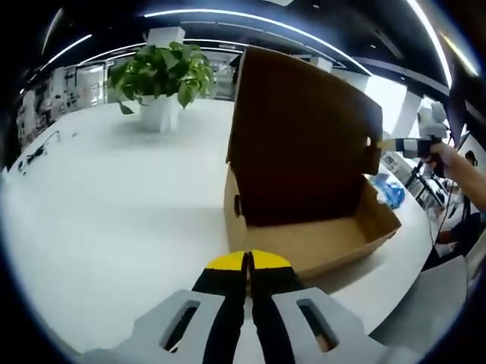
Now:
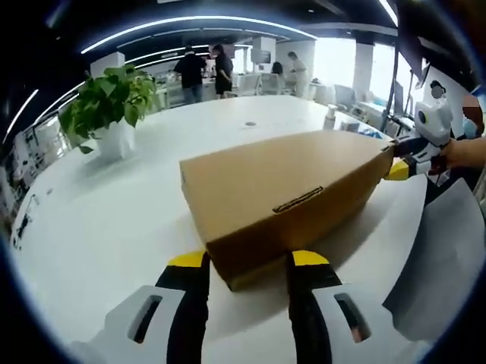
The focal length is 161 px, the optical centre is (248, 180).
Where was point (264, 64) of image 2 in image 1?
hidden
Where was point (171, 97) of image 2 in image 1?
[218, 87]
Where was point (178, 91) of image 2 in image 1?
[227, 84]
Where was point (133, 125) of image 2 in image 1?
[183, 105]
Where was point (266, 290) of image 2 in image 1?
hidden
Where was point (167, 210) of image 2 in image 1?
[195, 199]
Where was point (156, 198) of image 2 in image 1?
[187, 183]
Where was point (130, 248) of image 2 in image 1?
[147, 222]
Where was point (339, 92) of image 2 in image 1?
hidden
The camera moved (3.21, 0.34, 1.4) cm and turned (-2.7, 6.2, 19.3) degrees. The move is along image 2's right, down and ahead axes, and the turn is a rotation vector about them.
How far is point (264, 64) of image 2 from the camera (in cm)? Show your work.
Match in image 1: hidden, so can't triangulate
Depth by eye ≈ 304.9 cm
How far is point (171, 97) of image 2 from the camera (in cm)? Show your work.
Match in image 1: (218, 87)
Lens distortion: too large to triangulate
Depth by eye ≈ 243.7 cm
